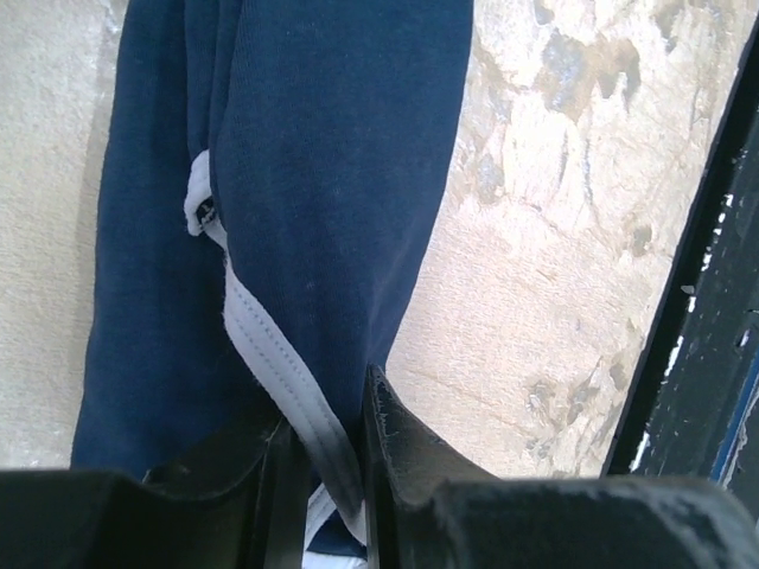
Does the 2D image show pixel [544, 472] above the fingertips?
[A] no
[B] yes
A

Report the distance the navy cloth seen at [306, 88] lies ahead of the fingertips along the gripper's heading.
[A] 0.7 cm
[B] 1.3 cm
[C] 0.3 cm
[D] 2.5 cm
D

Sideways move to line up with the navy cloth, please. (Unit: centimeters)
left 0.5 cm

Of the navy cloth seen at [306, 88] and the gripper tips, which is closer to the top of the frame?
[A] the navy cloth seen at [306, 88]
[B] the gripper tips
A

